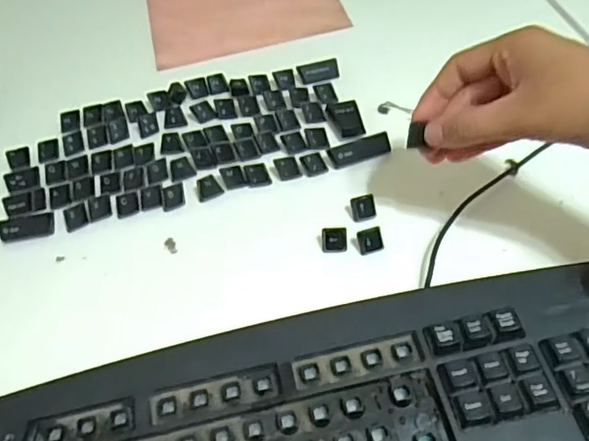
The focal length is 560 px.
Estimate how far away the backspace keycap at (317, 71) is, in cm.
50.8
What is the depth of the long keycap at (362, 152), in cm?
44.8
